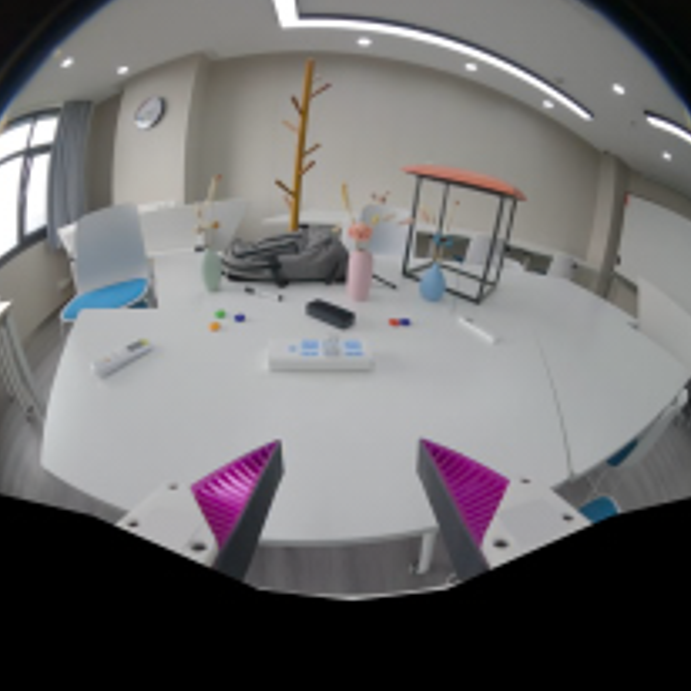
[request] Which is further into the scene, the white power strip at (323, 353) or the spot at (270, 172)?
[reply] The spot at (270, 172) is further.
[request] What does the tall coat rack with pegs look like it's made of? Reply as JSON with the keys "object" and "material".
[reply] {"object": "coat rack", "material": "wood"}
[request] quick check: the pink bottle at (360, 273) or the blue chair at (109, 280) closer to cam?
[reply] The pink bottle, by the look of it.
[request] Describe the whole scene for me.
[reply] A gripper with two magenta-lined fingers reaches over a white table in a bright room with pale walls and ceiling lights. On the table are a white power strip, a dark case-like object, small coloured pieces and three vases, with a grey backpack behind them. A wooden coat rack and a black-framed stand with an orange-red top rise at the back, and a chair with a blue seat is on the left.
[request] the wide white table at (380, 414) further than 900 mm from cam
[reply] nope
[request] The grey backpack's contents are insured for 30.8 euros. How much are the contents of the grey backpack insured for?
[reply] 30.8 euros
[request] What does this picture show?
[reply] It shows a wide-angle view from a two-fingered gripper facing a white table with assorted small items, vases and a backpack in a meeting-style room.
